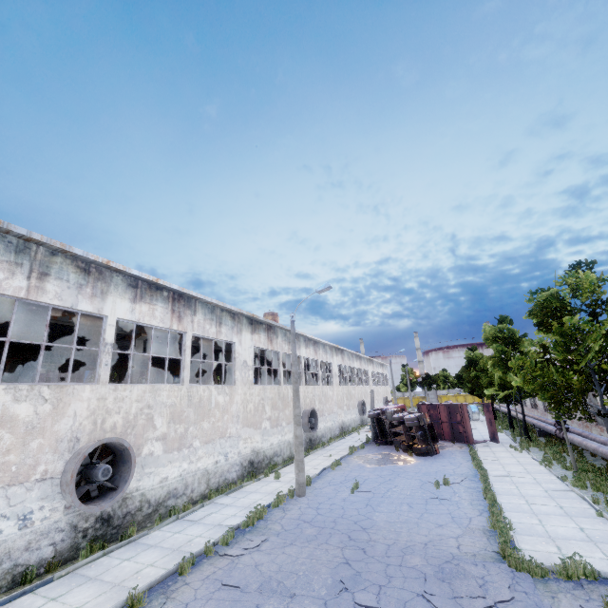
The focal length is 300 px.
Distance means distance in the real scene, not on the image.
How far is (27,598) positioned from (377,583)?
8937mm

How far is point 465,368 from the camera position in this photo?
51.6 m

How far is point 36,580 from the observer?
8586 mm

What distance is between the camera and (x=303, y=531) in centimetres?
1067

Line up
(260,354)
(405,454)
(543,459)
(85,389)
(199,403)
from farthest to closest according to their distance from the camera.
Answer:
1. (260,354)
2. (405,454)
3. (543,459)
4. (199,403)
5. (85,389)

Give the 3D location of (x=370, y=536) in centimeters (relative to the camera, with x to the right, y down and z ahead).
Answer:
(221, 765, 1002)

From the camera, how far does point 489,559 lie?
8289 millimetres

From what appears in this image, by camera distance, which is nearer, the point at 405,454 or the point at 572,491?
the point at 572,491

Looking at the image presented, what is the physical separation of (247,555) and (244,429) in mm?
9362

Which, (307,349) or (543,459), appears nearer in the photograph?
(543,459)

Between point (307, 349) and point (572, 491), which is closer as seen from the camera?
point (572, 491)

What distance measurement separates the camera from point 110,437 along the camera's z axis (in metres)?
10.6

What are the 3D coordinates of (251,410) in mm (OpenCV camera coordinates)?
(-3363, 6817, 19391)

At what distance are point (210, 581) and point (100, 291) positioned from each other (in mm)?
10297

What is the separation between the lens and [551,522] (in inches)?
400

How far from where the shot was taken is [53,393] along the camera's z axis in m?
9.88

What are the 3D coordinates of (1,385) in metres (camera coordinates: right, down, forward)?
(-8.72, 2.34, 8.76)

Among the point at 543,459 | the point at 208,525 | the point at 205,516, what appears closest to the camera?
the point at 208,525

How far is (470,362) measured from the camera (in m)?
49.6

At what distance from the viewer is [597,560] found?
795cm

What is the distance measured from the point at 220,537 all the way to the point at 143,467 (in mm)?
4310

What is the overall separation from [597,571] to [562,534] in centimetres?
239

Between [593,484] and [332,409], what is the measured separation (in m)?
21.5
